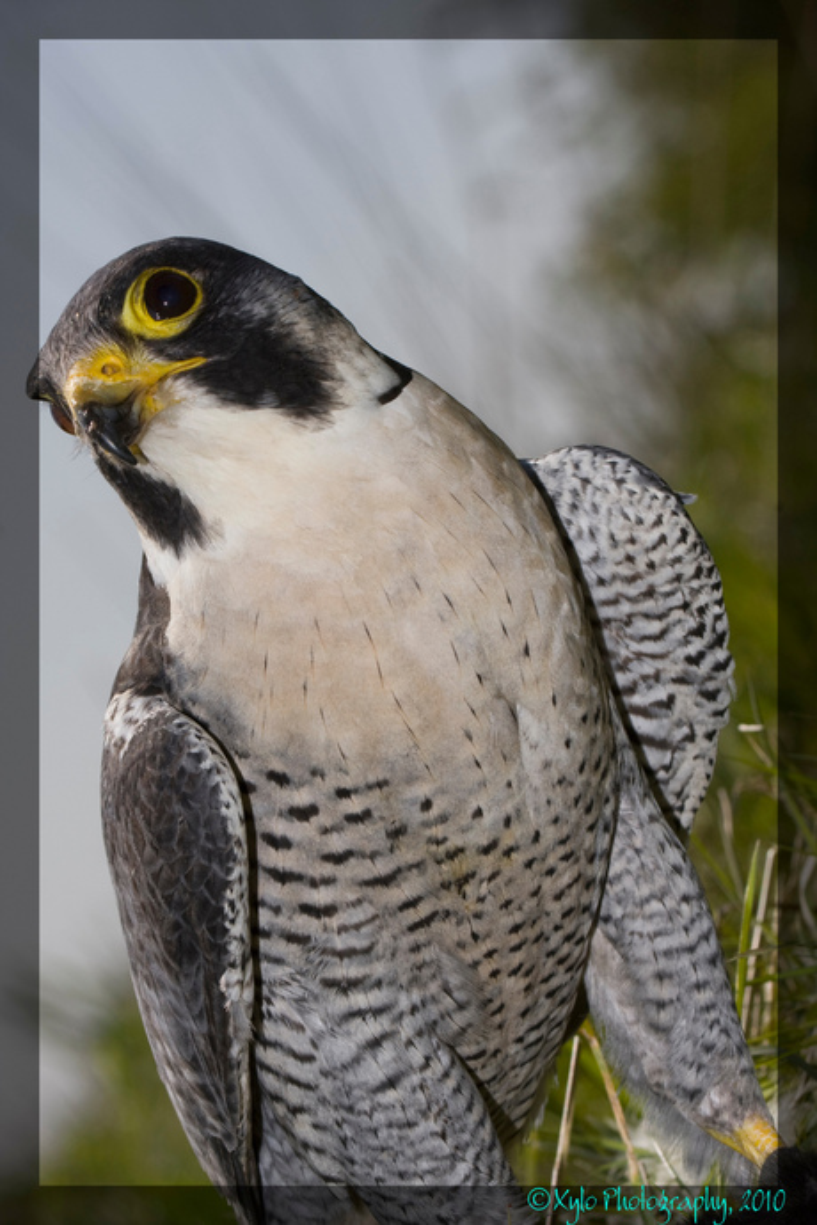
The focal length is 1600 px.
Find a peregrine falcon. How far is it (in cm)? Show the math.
Position in the image: (391, 757)
Edges: (235, 252), (526, 1218)
Size in the image = √((526 − 235)² + (1218 − 252)²) = 1009 px
True size ≈ 29.0 cm
Depth = focal length × true size ÷ size in the image = 1600 × 29.0 ÷ 1009 = 46.0 cm
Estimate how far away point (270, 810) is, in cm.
45.2
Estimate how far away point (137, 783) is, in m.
0.456
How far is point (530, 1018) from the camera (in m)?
0.499
